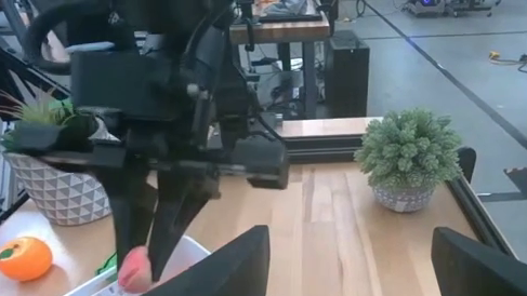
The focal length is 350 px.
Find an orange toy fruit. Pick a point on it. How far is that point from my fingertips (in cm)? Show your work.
Where the fingertips would meet: at (348, 251), depth: about 10.9 cm
Orange toy fruit: at (24, 258), depth: about 42.7 cm
Forward = object depth - fingertip depth = 42.7 - 10.9 = 31.8 cm
Right of the fingertips: about -36.9 cm
Down from the fingertips: about 6.4 cm
Total distance = sqrt(forward^2 + right^2 + down^2) = sqrt(31.8^2 + (-36.9)^2 + 6.4^2) = 49.1 cm
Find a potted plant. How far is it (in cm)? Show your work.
Position in the image: (406, 157)
Edges: (368, 179), (455, 134)
Size in the image = sqrt((455 - 368)^2 + (179 - 134)^2) = 98 px
True size: about 13.7 cm
Distance = focal length * true size / size in the image = 350 * 13.7 / 98 = 48.9 cm
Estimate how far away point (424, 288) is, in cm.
41.7
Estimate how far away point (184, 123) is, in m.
0.234
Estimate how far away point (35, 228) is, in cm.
53.7
